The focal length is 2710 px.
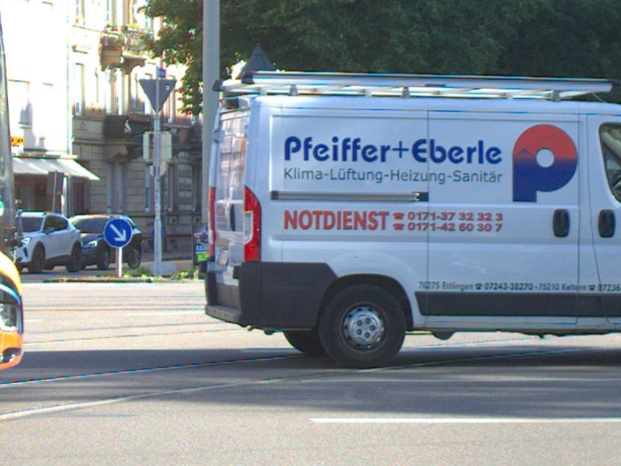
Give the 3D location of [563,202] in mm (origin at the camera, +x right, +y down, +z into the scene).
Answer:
(2025, -239, 21785)

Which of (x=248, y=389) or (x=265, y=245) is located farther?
(x=265, y=245)

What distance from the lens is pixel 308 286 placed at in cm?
2171

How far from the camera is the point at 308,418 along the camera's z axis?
17233mm

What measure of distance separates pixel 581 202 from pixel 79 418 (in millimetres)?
6207

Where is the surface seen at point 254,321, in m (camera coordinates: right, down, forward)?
(-0.44, 0.69, 21.37)

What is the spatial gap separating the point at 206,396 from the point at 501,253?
12.6 feet

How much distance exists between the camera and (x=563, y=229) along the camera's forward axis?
21.8 m

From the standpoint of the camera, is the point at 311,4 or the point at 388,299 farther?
the point at 311,4

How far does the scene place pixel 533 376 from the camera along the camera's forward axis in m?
21.0

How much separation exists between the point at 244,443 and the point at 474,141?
669 cm

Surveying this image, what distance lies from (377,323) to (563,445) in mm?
5986

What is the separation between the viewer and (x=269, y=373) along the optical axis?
21067 mm

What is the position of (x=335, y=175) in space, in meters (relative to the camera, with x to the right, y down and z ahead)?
(0.19, -0.45, 21.45)

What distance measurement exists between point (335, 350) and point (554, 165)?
2.31 metres

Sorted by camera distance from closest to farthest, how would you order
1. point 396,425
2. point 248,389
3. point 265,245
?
point 396,425 → point 248,389 → point 265,245

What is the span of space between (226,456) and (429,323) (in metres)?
6.84

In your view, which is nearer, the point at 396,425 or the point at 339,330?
the point at 396,425

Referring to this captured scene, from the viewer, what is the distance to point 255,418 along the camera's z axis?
56.3 feet

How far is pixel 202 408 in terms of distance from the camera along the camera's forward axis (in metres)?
17.6

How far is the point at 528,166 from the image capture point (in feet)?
71.3

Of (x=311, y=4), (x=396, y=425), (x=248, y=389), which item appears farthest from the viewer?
(x=311, y=4)

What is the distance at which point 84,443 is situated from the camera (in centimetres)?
1533
